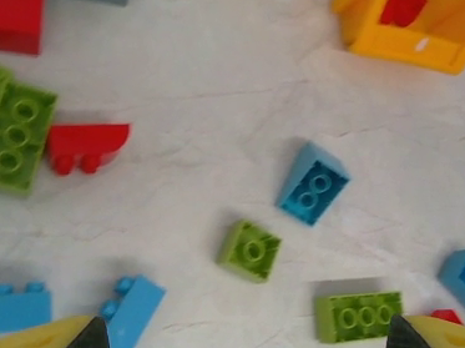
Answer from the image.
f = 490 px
- Hit the loose legos sideways toward the nearest side edge of the frame. Which way is that, left or right?
- right
- Where would you grab the loose legos, its left or right side, to pull it out toward the nearest side edge of the image?
- right
- If the light-blue wedge rolls and bumps the small lime brick at [252, 250], does the small lime brick at [252, 250] get pushed right or left as the camera sees it?
- right
- If the gripper ignored the item closer to the image's bottom edge, which of the light-blue wedge or the loose legos would it pick?
- the loose legos
- Starting from the centre of the picture, which direction leads away from the light-blue wedge, right or left?
- right
